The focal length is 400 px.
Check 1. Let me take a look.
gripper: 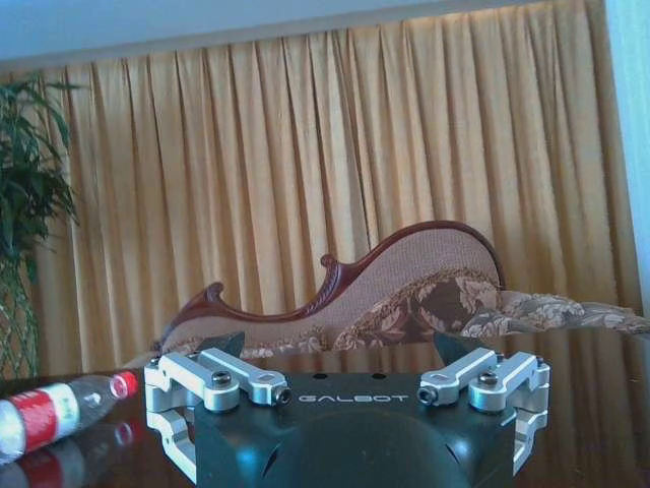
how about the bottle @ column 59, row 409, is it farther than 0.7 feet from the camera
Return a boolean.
True
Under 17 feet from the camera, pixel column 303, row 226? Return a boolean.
True
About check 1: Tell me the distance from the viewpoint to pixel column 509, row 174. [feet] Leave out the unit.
7.9
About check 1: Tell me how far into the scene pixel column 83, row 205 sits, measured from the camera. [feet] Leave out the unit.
8.2
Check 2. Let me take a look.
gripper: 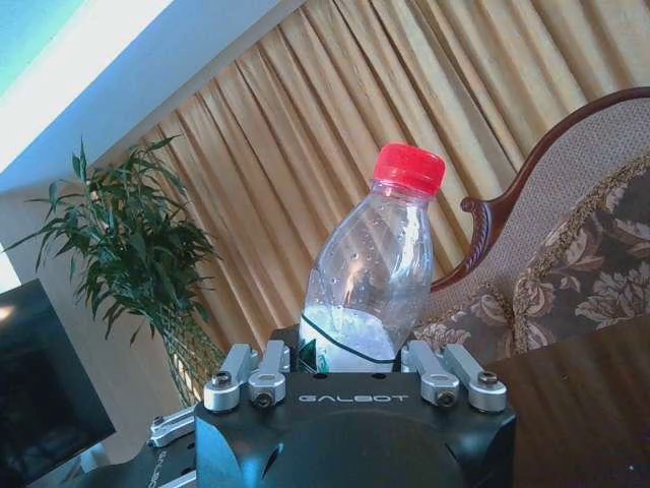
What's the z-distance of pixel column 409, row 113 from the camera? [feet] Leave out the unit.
6.9
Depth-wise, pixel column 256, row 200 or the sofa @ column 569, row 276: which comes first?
sofa @ column 569, row 276
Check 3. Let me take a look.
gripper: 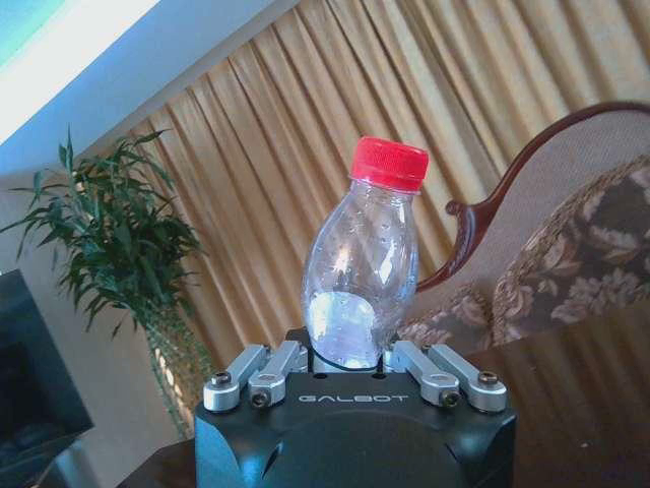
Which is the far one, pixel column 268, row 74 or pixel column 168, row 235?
pixel column 268, row 74
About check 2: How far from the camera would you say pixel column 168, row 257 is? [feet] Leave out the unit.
6.6
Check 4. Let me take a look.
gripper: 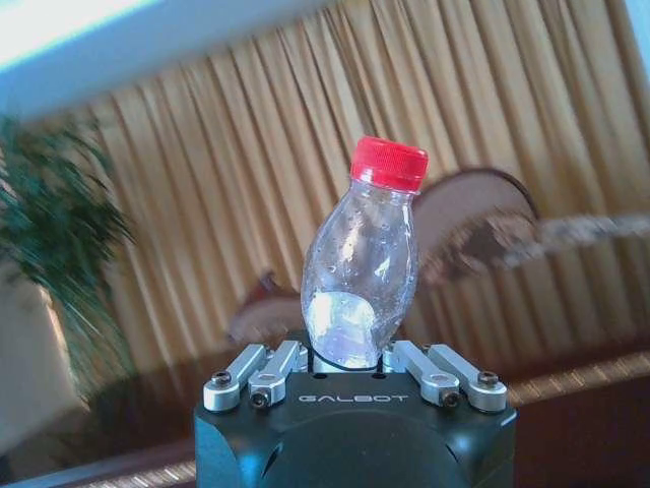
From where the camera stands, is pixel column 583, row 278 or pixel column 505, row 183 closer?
pixel column 505, row 183
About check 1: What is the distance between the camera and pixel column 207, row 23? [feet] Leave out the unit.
7.0
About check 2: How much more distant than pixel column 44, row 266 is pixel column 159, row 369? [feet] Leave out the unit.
1.2
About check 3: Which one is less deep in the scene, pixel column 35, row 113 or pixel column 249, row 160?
pixel column 35, row 113
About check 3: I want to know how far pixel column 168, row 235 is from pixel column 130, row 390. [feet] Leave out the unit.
4.2
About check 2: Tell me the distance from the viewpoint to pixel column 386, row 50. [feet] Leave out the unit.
6.9
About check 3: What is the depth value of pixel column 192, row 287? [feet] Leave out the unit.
9.1
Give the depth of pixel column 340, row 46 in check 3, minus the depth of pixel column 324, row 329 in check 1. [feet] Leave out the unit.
1.4
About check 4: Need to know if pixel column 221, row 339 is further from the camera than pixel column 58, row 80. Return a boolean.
True
